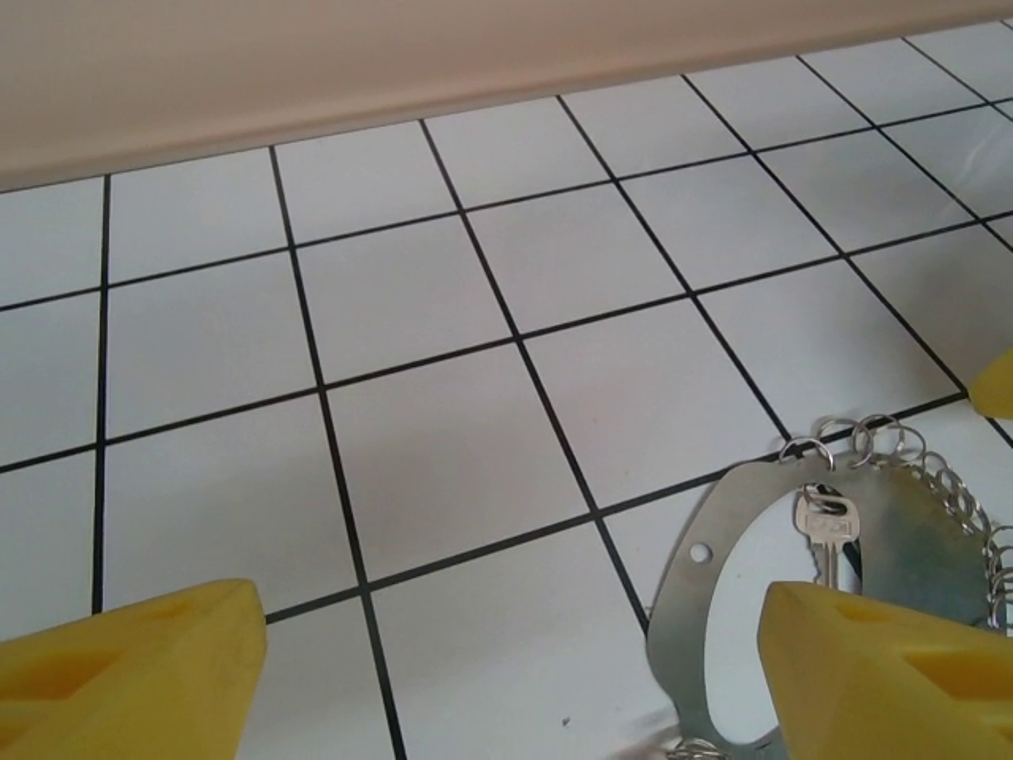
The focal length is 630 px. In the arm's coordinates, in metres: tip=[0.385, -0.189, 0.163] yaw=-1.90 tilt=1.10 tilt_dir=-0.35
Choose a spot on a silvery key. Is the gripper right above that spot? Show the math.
Silvery key: at (823, 526)
Spot straight below the gripper: (491, 742)
Error right in the picture ~ 0.141 m
Error up in the picture ~ 0.080 m
Picture right, in the arm's axes = (cos(yaw), sin(yaw)) = (cos(-1.90), sin(-1.90)) = (-0.323, -0.946)
Picture up, in the arm's axes = (-sin(yaw), cos(yaw)) = (0.946, -0.323)
Move = error right * picture right + error up * picture up = 0.141 * (-0.323, -0.946) + 0.080 * (0.946, -0.323) = (0.030, -0.159) m
New position = tip + move = (0.385, -0.189) + (0.030, -0.159) = (0.415, -0.348) m
Distance to move = sqrt(0.030**2 + (-0.159)**2) = 0.162 m
Lined up (within 0.02 m)? 0.162 >= 0.02, so no
